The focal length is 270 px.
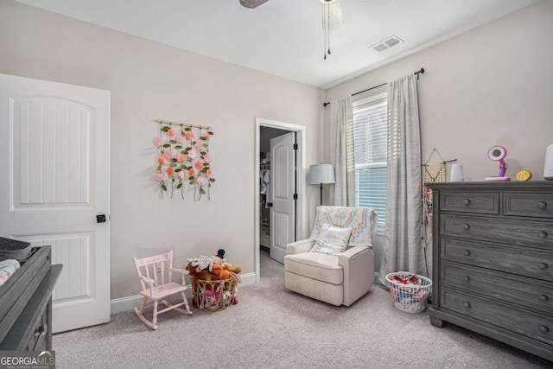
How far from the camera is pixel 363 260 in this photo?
290cm

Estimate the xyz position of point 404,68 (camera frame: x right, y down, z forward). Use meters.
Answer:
(1.48, -1.34, 3.16)

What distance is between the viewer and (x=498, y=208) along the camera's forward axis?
201cm

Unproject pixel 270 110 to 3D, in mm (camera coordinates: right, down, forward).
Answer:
(-75, -987, 3641)

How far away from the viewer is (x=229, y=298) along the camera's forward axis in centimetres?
276

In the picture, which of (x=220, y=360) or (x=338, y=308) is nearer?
(x=220, y=360)

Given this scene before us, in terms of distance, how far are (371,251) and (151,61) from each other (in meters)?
3.10

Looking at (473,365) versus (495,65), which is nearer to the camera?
(473,365)

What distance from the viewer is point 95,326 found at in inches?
92.9

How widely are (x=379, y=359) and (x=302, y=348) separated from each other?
54cm

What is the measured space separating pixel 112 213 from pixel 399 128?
315cm

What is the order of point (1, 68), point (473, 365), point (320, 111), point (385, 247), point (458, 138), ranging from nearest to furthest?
point (473, 365) < point (1, 68) < point (458, 138) < point (385, 247) < point (320, 111)

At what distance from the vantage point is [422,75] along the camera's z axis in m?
2.99

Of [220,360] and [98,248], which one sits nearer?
[220,360]

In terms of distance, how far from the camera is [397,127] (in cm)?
316

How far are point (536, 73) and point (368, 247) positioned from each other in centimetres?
211

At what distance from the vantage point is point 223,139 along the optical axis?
3.24 metres

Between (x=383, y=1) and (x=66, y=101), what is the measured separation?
2.73 meters

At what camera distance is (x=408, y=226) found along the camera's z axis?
299cm

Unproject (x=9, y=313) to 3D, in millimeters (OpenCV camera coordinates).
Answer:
(-757, 365, 778)

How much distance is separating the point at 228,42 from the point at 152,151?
1.37 m

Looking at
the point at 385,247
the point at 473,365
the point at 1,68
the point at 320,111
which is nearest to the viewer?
the point at 473,365

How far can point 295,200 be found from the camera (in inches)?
161
